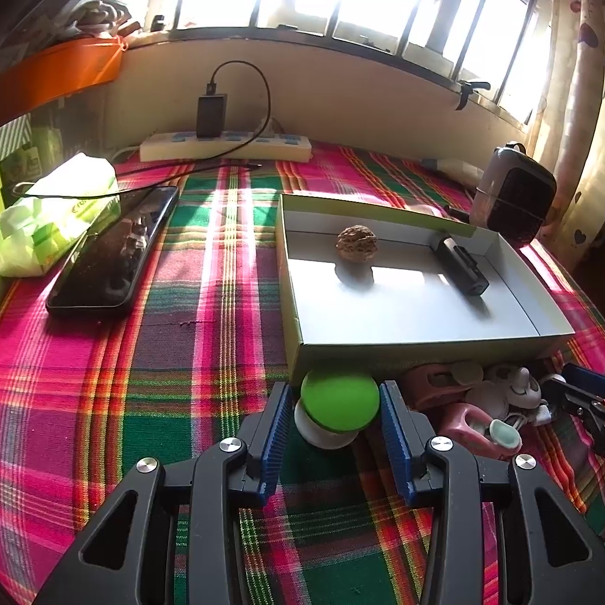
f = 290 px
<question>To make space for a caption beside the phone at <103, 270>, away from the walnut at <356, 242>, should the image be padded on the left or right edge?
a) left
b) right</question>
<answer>a) left</answer>
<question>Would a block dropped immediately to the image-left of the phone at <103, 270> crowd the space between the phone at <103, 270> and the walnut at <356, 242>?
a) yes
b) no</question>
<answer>b) no</answer>
